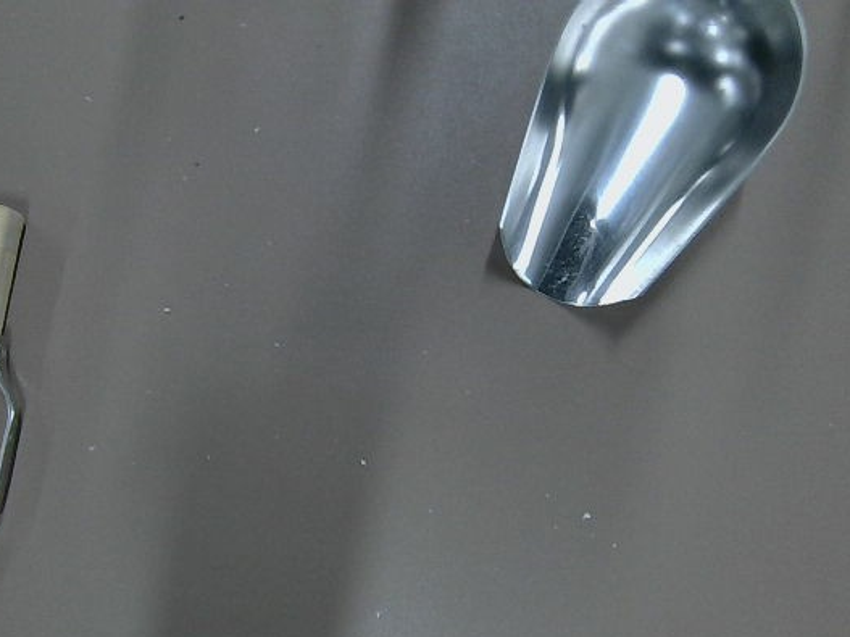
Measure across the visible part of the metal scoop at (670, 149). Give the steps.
True span ≈ 9.1 cm
Opposite edges: (537, 105), (747, 174)
Span in the image = √((747 - 537)² + (174 - 105)²) = 221 px
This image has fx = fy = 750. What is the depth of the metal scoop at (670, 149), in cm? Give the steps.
Distance from the camera = focal length · true span / span in the image = 750 · 9.1 / 221 = 30.9 cm
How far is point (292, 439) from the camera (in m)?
0.350
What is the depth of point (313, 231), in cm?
35.3
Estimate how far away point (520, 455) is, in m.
0.340
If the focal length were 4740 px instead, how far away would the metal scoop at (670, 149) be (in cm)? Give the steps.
Distance from the camera = focal length · true span / span in the image = 4740 · 9.1 / 221 = 195.2 cm
